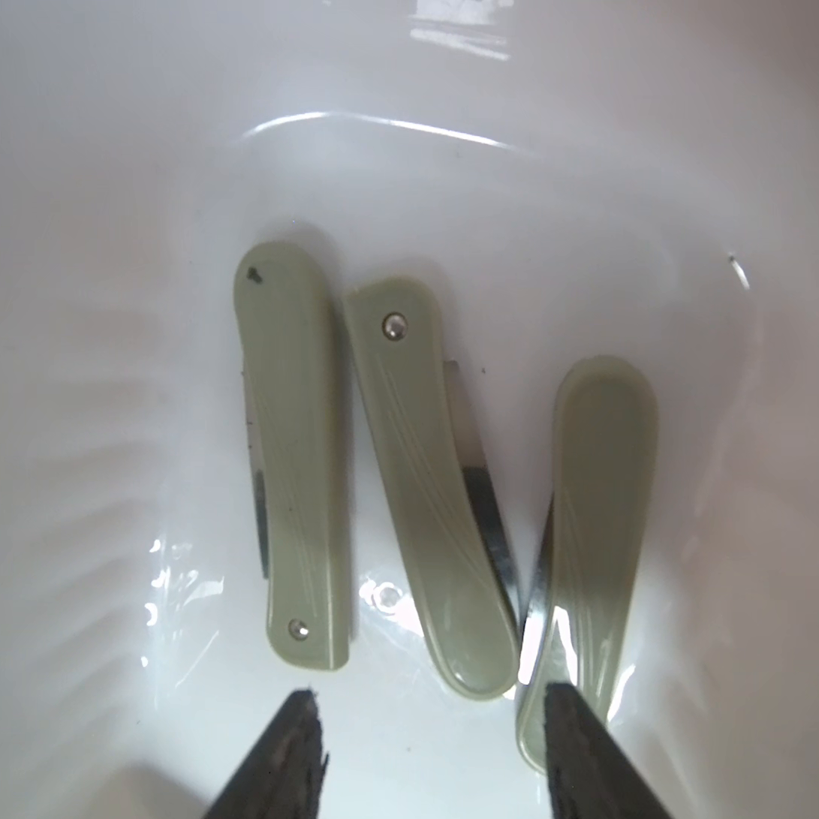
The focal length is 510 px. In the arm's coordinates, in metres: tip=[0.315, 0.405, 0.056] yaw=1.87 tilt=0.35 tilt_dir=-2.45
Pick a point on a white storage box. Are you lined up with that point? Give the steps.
White storage box: pixel (12, 311)
Going straight down, the gripper lands at: (444, 630)
Offset right in the picture ≈ -0.076 m
Offset up in the picture ≈ 0.073 m
Picture right, in the arm's axes = (cos(yaw), sin(yaw)) = (cos(1.87), sin(1.87)) = (-0.295, 0.956)
Picture up, in the arm's axes = (-sin(yaw), cos(yaw)) = (-0.956, -0.295)
Move = offset right × picture right + offset up × picture up = -0.076 × (-0.295, 0.956) + 0.073 × (-0.956, -0.295) = (-0.047, -0.094) m
Target = tip + move = (0.315, 0.405) + (-0.047, -0.094) = (0.268, 0.311) m
Length of the move = √((-0.047)² + (-0.094)²) = 0.105 m
Lined up (within 0.02 m)? 0.105 ≥ 0.02, so no
